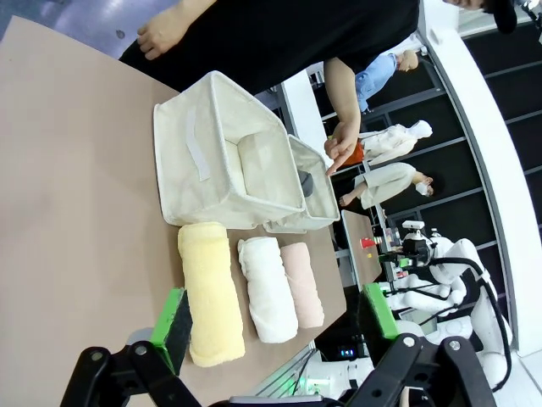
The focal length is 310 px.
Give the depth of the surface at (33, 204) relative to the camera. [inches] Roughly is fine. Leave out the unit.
11
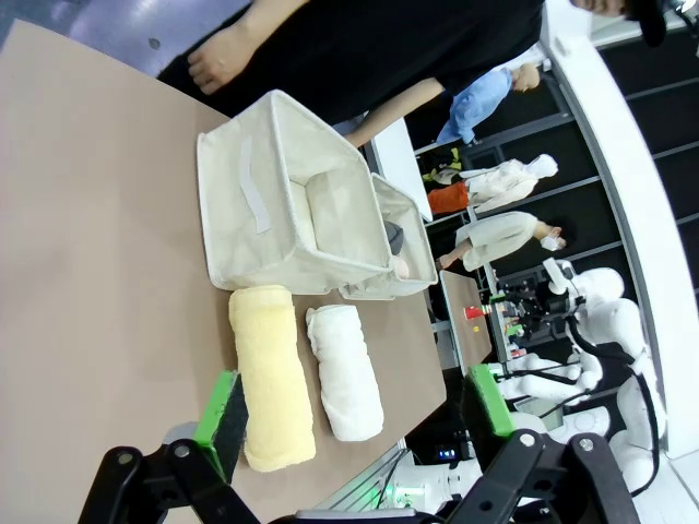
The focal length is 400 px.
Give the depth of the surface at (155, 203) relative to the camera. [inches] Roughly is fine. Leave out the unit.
16
